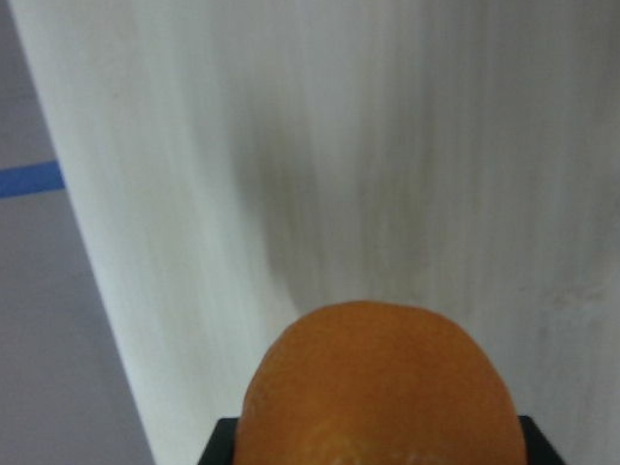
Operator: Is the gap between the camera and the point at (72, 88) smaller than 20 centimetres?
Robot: Yes
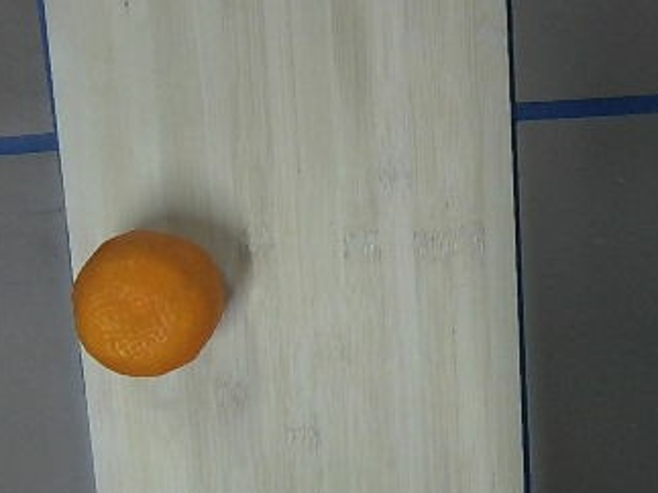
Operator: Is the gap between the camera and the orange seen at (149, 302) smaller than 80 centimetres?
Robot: Yes
